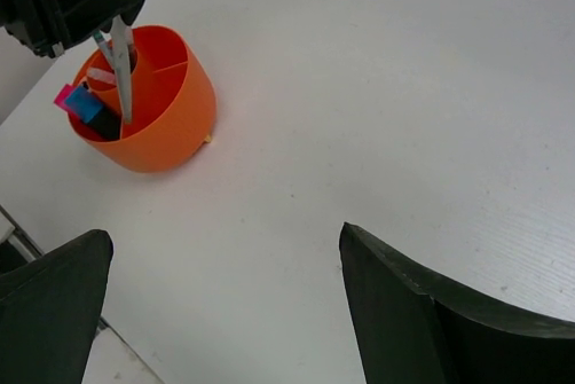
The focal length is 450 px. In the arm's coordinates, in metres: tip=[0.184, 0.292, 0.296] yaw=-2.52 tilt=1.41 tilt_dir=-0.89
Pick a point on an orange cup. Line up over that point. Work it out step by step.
Orange cup: pixel (164, 124)
Going straight down, the gripper lands at: (355, 356)
Offset right in the picture ≈ -0.140 m
Offset up in the picture ≈ 0.208 m
Picture right, in the arm's axes = (cos(yaw), sin(yaw)) = (cos(-2.52), sin(-2.52)) = (-0.813, -0.582)
Picture up, in the arm's axes = (-sin(yaw), cos(yaw)) = (0.582, -0.813)
Move = offset right × picture right + offset up × picture up = -0.140 × (-0.813, -0.582) + 0.208 × (0.582, -0.813) = (0.235, -0.088) m
Goal = tip + move = (0.184, 0.292) + (0.235, -0.088) = (0.419, 0.204) m
Distance to move = √(0.235² + (-0.088)²) = 0.251 m
Lined up before moving (within 0.02 m)? 0.251 ≥ 0.02, so no
